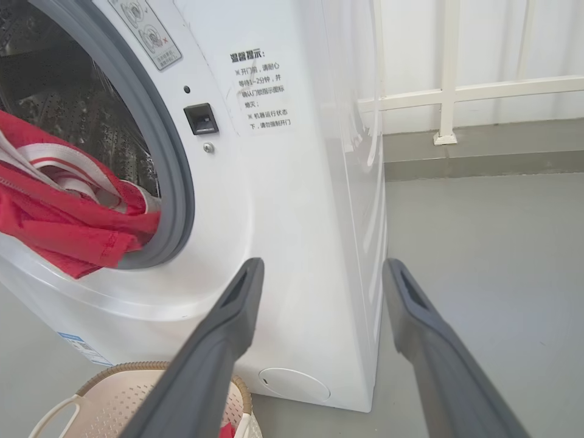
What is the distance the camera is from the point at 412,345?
0.227 feet

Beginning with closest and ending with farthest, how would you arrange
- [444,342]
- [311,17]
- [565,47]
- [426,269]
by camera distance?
1. [444,342]
2. [311,17]
3. [426,269]
4. [565,47]

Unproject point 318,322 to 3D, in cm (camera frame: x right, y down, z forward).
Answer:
(2.7, 10.5, 29.6)

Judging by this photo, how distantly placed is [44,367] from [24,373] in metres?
0.05

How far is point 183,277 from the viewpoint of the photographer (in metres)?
0.36

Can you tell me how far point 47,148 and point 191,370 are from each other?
0.32m

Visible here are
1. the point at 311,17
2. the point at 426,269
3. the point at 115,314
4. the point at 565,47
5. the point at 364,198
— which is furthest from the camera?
the point at 565,47

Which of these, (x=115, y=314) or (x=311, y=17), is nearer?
(x=311, y=17)

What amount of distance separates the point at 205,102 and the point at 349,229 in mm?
152

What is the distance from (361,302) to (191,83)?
254 millimetres

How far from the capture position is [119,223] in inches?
12.11

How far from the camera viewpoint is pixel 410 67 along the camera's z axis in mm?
881

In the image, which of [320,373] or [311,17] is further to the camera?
[320,373]

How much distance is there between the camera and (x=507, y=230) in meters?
0.67

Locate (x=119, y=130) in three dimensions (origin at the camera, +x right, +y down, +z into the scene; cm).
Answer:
(-33.7, -17.3, 59.5)

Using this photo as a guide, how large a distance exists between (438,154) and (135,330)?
35.17 inches

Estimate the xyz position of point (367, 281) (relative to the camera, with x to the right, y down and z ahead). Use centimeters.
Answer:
(8.9, 7.4, 34.2)

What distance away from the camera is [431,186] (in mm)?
903

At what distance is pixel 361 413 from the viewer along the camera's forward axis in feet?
1.39

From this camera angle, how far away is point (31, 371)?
0.65 m

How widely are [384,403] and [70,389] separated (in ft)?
1.98

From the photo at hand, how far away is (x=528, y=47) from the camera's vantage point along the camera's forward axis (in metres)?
0.77
